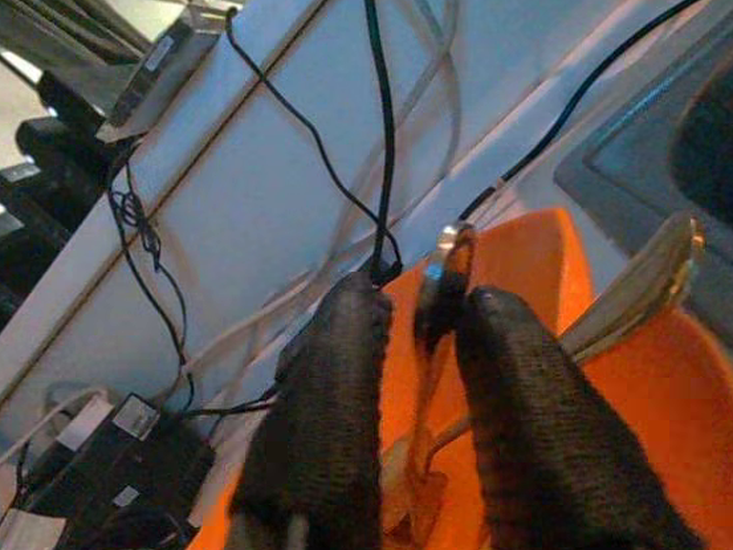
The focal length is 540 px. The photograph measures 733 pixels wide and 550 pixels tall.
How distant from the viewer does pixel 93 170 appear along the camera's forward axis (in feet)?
1.733

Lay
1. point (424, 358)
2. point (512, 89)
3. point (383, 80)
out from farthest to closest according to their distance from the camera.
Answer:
1. point (512, 89)
2. point (383, 80)
3. point (424, 358)

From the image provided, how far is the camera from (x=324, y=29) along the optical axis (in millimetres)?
386

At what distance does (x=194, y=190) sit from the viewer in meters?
0.450

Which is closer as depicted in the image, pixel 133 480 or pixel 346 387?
pixel 346 387

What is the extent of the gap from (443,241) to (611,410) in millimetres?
41

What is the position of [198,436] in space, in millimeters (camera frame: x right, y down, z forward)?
(-169, 163, 540)

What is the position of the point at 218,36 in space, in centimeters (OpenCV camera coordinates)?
(-10.8, -17.3, 38.7)

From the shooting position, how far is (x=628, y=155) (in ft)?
1.010

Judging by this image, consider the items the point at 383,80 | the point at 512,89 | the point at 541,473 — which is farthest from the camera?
the point at 512,89

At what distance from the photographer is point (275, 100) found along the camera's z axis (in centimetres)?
41.0

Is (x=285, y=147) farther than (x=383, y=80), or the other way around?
(x=285, y=147)

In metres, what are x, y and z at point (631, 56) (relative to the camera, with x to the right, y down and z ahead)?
(0.193, -0.159, 0.383)

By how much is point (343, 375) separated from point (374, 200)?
0.368m

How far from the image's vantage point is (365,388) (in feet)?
0.228

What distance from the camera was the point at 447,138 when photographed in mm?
432

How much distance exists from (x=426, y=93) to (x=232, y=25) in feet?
0.496

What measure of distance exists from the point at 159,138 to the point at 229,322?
0.181 metres

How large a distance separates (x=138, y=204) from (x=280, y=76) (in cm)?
14.9

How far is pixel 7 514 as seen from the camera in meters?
0.458

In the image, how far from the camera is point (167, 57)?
36.5cm

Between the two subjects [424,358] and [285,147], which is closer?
[424,358]
